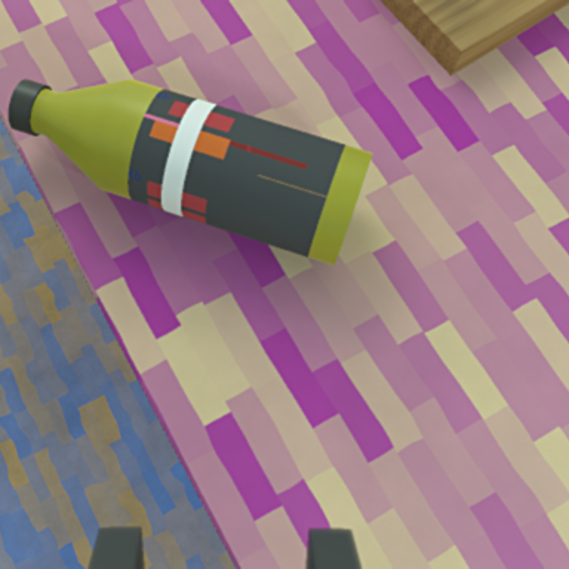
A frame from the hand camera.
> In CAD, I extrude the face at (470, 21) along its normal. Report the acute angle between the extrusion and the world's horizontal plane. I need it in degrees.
90
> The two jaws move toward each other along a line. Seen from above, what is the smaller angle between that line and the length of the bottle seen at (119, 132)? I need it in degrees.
20
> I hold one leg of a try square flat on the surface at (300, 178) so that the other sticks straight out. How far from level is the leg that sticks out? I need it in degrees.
75
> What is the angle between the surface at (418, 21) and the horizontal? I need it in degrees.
90
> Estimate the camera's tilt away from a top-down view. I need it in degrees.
21
